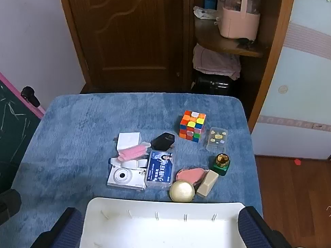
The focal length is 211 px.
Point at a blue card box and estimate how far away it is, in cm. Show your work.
Position in the image: (160, 169)
Opposite edges: (148, 167), (172, 170)
Size in the image = sqrt((172 - 148)**2 + (170 - 167)**2) = 24 px
True size ~ 5.5 cm
Distance = focal length * true size / size in the image = 211 * 5.5 / 24 = 48.4 cm
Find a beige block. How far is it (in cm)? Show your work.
Position in the image: (207, 182)
Opposite edges: (200, 196), (214, 172)
Size in the image = sqrt((214 - 200)**2 + (196 - 172)**2) = 28 px
True size ~ 6.0 cm
Distance = focal length * true size / size in the image = 211 * 6.0 / 28 = 45.2 cm
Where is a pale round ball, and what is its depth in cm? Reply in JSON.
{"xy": [182, 191], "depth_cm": 43.8}
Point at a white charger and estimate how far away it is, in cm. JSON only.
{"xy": [129, 139], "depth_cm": 52.3}
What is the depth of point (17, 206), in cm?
12.5
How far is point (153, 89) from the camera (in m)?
1.68
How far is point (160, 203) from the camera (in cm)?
36.7
